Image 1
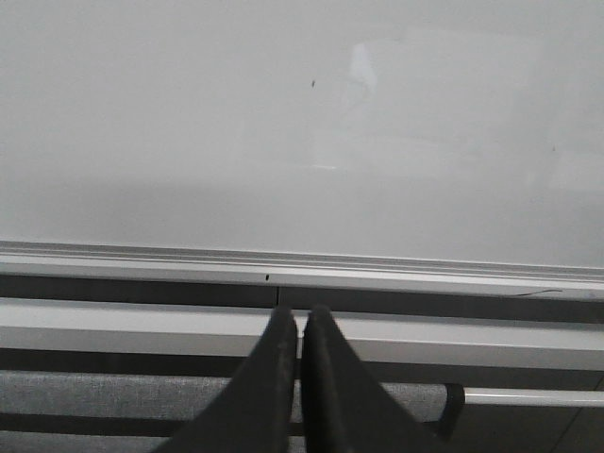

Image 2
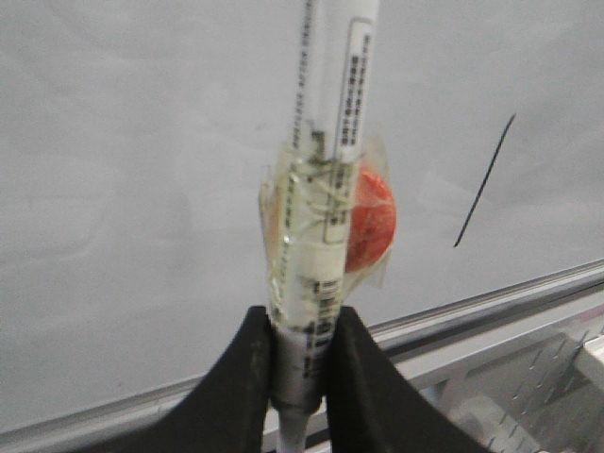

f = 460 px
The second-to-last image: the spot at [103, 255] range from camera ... 280 mm
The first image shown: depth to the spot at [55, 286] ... 281 mm
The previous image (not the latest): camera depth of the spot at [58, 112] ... 248 mm
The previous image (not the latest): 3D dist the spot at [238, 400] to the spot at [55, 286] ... 251 mm
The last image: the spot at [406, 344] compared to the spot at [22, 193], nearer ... the spot at [22, 193]
